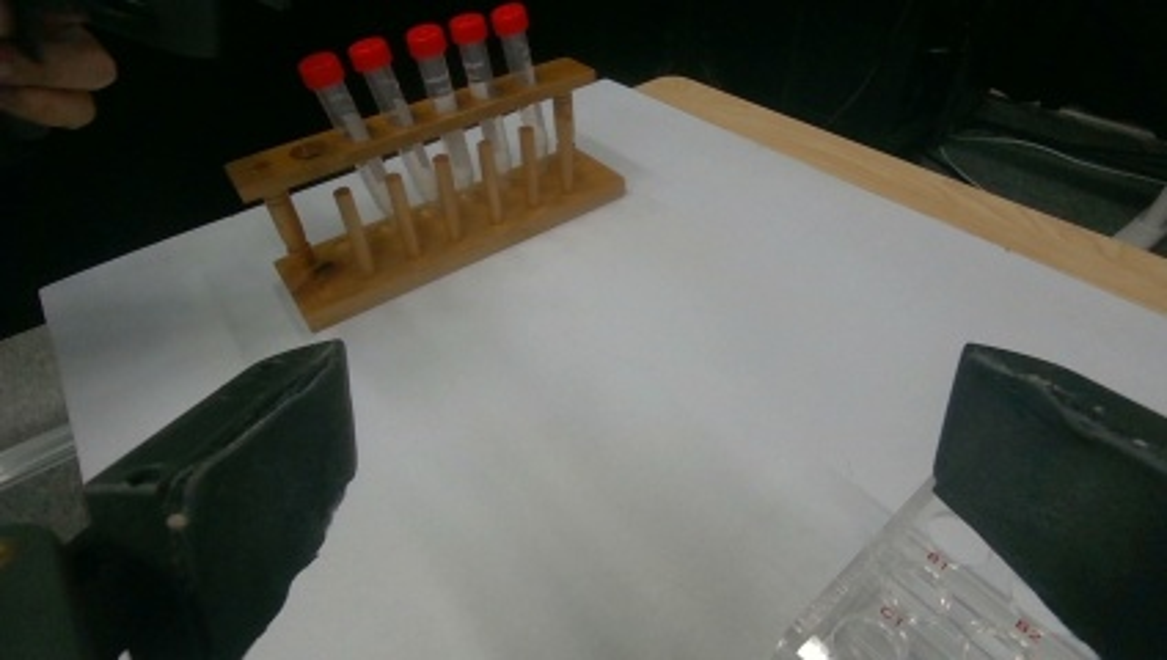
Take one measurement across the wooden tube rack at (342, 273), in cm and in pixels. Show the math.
Physical size ≈ 20.3 cm
Opposite edges: (283, 243), (575, 134)
Size in pixels = √((575 - 283)² + (243 - 134)²) = 312 px
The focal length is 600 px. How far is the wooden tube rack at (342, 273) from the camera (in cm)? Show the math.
Distance from the camera = focal length · physical size / size in pixels = 600 · 20.3 / 312 = 39.0 cm
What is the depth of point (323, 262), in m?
0.380
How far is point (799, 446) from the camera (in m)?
0.283
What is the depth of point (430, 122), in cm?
36.0
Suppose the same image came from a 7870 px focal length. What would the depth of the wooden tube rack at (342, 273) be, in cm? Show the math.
Distance from the camera = focal length · physical size / size in pixels = 7870 · 20.3 / 312 = 512.1 cm
